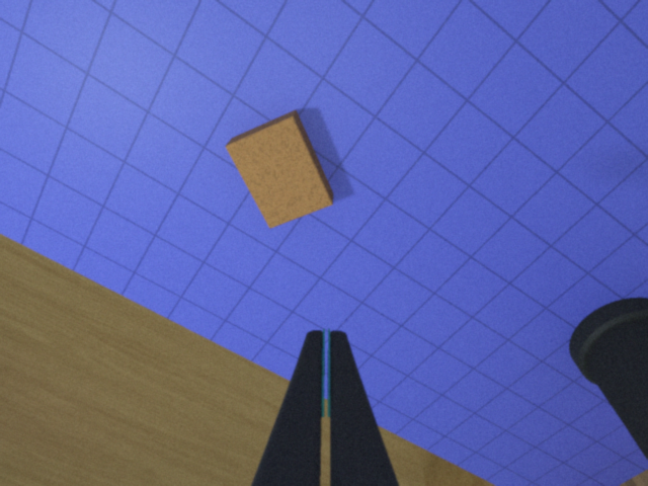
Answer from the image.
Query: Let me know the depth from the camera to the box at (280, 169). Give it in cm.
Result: 29.0 cm from the camera.
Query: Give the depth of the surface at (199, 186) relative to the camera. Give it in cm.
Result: I'd estimate 32.3 cm.
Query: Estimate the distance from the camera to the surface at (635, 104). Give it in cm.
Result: Close to 28.5 cm.
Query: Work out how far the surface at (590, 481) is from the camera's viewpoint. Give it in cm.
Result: Estimated at 48.0 cm.
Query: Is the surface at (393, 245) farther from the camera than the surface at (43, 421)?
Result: no
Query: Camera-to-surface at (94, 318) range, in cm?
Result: That's 146.3 cm.
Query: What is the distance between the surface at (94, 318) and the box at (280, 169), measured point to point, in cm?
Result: About 143.1 cm, straight-line.
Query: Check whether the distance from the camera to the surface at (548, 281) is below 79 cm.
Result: yes
